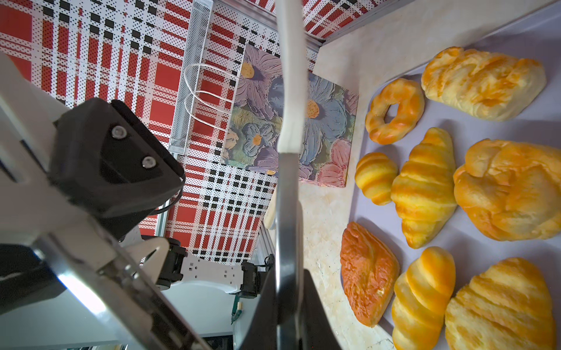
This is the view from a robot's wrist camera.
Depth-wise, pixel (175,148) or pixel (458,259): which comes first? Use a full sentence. For pixel (175,148) versus pixel (458,259), closer to the camera is pixel (458,259).
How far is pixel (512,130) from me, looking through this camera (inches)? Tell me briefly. The camera's distance to pixel (512,130) comes out to 8 in.
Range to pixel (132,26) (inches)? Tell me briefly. From the lens, pixel (132,26) is about 24 in away.
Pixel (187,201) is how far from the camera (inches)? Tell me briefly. The z-distance from the camera to pixel (187,201) is 32 in.
